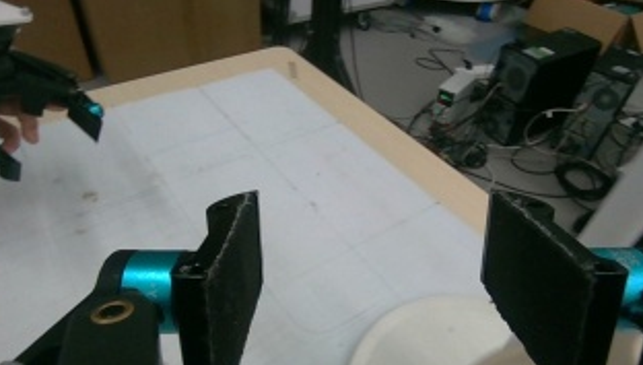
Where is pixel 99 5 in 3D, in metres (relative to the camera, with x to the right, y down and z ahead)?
(-0.816, -0.652, 1.690)

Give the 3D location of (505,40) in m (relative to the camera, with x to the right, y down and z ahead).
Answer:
(1.048, -0.806, 2.568)

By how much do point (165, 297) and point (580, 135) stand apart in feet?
6.285

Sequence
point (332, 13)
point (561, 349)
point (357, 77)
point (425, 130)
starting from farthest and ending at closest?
point (357, 77), point (425, 130), point (332, 13), point (561, 349)

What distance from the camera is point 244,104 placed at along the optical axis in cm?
67.0

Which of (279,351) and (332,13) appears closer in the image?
(279,351)

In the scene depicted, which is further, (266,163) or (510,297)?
(266,163)

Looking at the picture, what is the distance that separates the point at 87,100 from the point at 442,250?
14.83 inches

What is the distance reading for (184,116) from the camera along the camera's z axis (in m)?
0.640

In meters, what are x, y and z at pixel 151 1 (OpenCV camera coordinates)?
(-0.665, -0.709, 1.797)

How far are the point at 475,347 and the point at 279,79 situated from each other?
513mm

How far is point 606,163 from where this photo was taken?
1696mm

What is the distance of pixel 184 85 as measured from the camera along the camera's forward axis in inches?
28.48

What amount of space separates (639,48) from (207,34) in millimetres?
2067

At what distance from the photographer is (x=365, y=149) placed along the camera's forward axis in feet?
1.964

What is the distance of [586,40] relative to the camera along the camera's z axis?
164.5 cm

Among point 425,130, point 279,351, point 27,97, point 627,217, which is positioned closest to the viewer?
point 627,217

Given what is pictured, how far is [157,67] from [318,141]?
1.574 metres

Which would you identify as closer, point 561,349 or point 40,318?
point 561,349

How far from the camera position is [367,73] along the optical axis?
7.233 ft

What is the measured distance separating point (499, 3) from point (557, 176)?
1619mm

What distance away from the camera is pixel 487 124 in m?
1.796

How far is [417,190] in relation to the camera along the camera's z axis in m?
0.540
